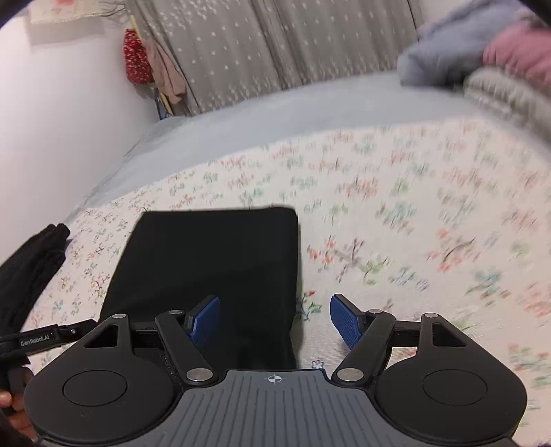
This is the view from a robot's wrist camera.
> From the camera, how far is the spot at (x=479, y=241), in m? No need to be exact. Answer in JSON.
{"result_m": 0.21}
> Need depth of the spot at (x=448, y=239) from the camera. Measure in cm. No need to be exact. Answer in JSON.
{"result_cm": 23}
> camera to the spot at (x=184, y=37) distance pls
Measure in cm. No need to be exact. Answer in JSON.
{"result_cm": 164}
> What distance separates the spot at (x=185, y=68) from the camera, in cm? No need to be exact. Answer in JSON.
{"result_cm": 185}
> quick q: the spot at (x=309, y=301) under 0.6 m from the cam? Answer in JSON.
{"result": true}
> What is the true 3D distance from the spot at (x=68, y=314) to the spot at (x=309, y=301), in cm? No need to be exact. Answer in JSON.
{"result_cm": 41}
